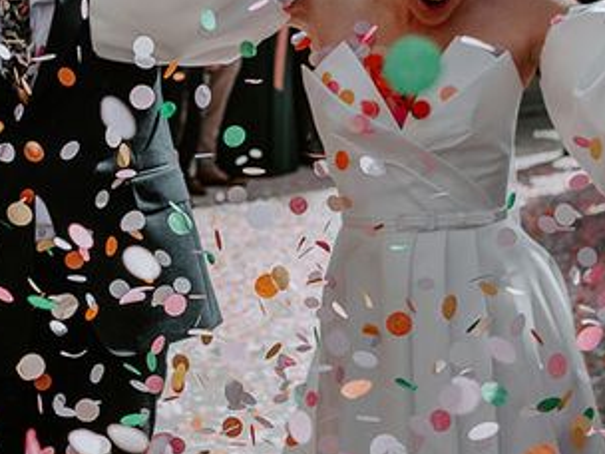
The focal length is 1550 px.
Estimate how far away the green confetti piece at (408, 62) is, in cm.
252.5
